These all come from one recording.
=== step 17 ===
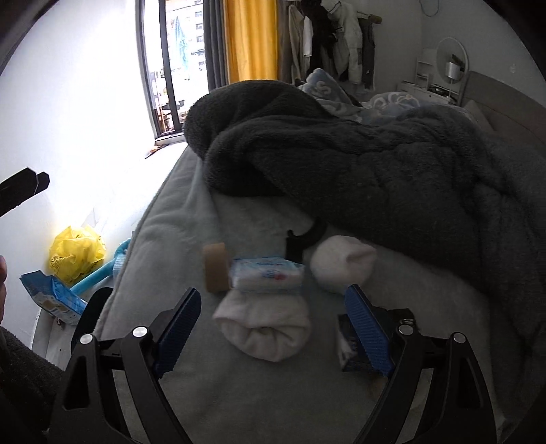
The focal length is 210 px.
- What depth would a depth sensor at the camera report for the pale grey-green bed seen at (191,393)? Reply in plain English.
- Close to 118mm.
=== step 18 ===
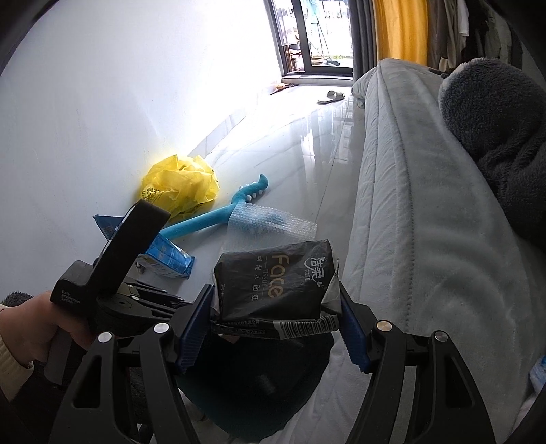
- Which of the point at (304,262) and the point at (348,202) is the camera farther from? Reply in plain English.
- The point at (348,202).
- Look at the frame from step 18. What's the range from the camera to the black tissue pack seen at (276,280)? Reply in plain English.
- The camera is 108mm from the black tissue pack seen at (276,280).
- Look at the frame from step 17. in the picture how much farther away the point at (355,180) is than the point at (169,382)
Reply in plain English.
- Around 119mm, I think.
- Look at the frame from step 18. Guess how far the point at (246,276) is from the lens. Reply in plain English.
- Its depth is about 114mm.
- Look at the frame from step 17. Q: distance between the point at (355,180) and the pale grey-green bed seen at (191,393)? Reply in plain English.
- Somewhere around 279mm.
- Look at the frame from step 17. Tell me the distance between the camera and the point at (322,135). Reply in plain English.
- The point at (322,135) sits about 262mm away.
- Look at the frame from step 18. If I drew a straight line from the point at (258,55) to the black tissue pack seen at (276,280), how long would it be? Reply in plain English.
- Close to 1847mm.
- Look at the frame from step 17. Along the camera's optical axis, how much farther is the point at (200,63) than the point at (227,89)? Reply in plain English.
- Roughly 1212mm farther from the camera.
